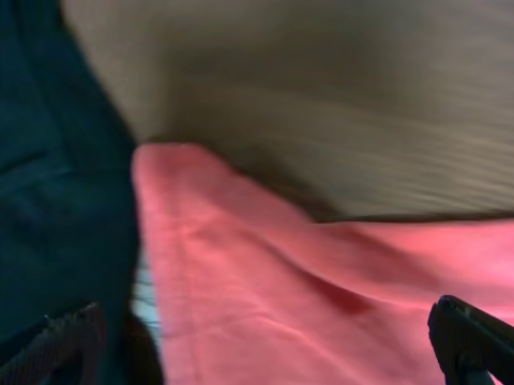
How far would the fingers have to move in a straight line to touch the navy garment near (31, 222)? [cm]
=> 13.5cm
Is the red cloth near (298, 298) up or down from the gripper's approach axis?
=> down
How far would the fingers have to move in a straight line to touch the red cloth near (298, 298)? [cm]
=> 9.9cm
